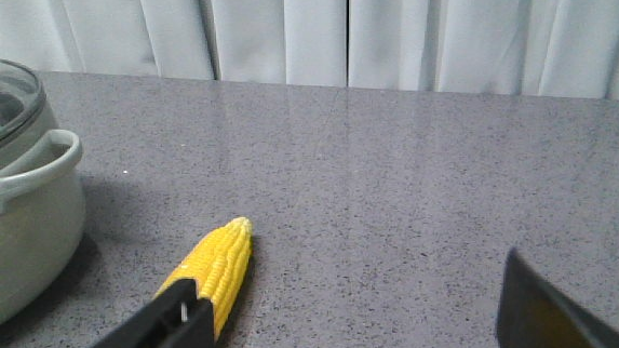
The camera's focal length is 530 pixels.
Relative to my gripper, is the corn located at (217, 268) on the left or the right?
Confirmed: left.
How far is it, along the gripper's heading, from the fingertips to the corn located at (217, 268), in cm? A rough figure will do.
It's 23cm.
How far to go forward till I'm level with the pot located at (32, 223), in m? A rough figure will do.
That'd be 0.23m.
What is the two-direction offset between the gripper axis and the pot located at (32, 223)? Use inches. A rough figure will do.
The sideways and vertical offset from the gripper's axis to the pot located at (32, 223) is 8in to the left and 4in down.
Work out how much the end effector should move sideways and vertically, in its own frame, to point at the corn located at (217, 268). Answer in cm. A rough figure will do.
It's 9cm to the left and 13cm down in the gripper's frame.
